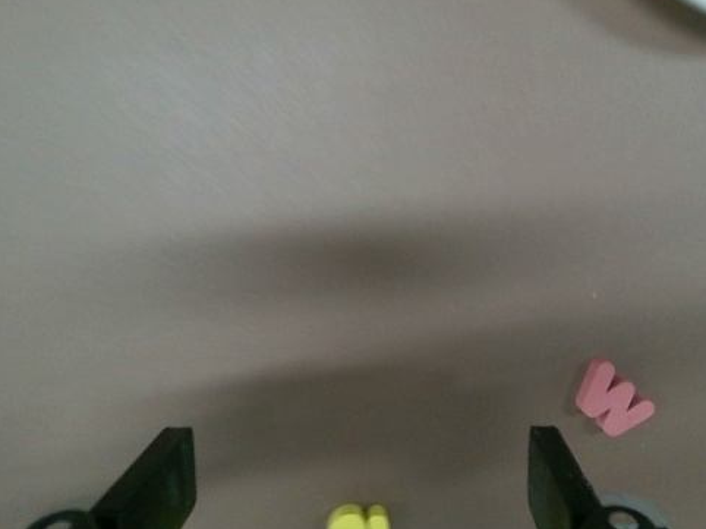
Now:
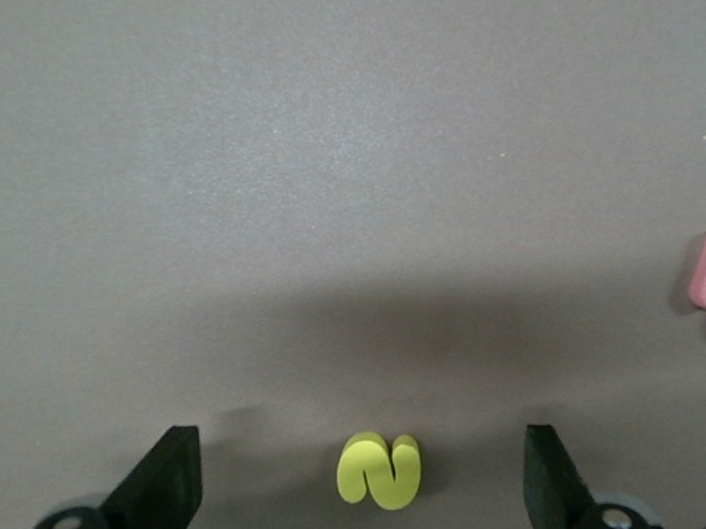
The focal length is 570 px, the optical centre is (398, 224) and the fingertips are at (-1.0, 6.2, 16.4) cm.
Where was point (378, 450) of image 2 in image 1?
[358, 519]
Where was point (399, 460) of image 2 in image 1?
[373, 525]
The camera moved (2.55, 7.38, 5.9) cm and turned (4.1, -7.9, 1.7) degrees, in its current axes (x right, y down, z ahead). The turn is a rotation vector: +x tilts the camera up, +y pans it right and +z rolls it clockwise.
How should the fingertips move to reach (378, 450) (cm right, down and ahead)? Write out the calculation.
Match in image 1: (358, 519)
Lens distortion: small
Corrected for the turn = (358, 519) rotated by (-4.1, 7.9, -1.7) degrees = (446, 573)
Shift in y = 573 - 450 = 123 px
Pixels from centre = 573 - 224 = 349 px
Depth = (focal length * move down - pixels from centre * move ahead) / shift = (570 * 7.38 - 349 * 5.9) / 123 = (4206.6 - 2059.1) / 123 = 2147.5 / 123 = 17.5 cm
Right of the camera = (x - centre x) * depth / focal length = (378 - 398) * 17.5 / 570 = -0.6 cm
Down from the camera = (y - centre y) * depth / focal length = (450 - 224) * 17.5 / 570 = 6.9 cm
Offset = (right, down, depth) - fingertips = (-0.6, 6.9, 17.5) - (-1.0, 6.2, 16.4) = (0.4, 0.7, 1.1) cm
Would closing now pinch that exact spot? maybe
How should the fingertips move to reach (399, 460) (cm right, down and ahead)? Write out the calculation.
Match in image 1: (373, 525)
Lens distortion: small
Corrected for the turn = (373, 525) rotated by (-4.1, 7.9, -1.7) degrees = (462, 580)
Shift in y = 580 - 460 = 120 px
Pixels from centre = 580 - 224 = 356 px
Depth = (focal length * move down - pixels from centre * move ahead) / shift = (570 * 7.38 - 356 * 5.9) / 120 = (4206.6 - 2100.4) / 120 = 2106.2 / 120 = 17.6 cm
Right of the camera = (x - centre x) * depth / focal length = (399 - 398) * 17.6 / 570 = 0.0 cm
Down from the camera = (y - centre y) * depth / focal length = (460 - 224) * 17.6 / 570 = 7.3 cm
Offset = (right, down, depth) - fingertips = (0.0, 7.3, 17.6) - (-1.0, 6.2, 16.4) = (1.0, 1.1, 1.2) cm
Would closing now pinch that exact spot? maybe
